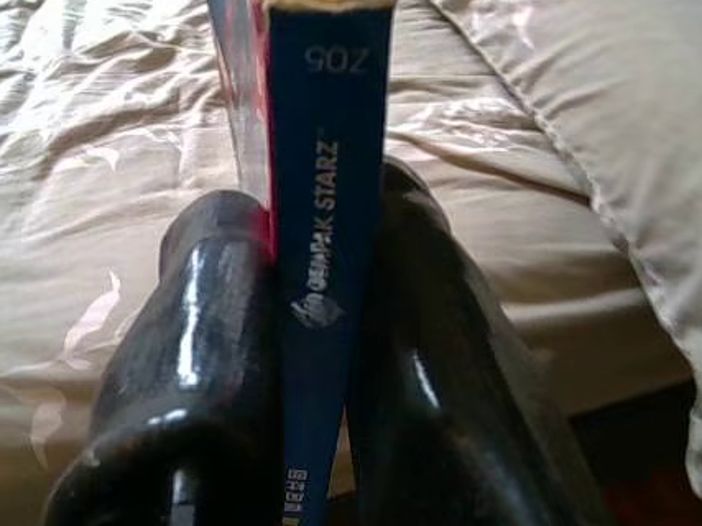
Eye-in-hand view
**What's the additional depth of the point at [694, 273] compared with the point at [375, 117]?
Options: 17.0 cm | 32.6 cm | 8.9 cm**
32.6 cm

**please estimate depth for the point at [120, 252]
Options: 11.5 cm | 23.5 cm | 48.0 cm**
48.0 cm

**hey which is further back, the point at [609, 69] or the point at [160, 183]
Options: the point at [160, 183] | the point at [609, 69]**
the point at [160, 183]

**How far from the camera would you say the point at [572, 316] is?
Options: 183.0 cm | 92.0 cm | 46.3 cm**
46.3 cm

